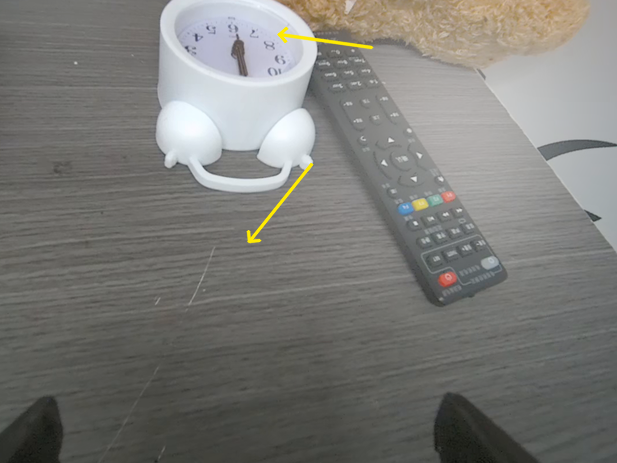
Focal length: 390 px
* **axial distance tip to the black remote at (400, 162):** 13.9 centimetres.
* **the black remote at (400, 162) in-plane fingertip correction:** Right by 7.8 centimetres, then up by 0.6 centimetres.
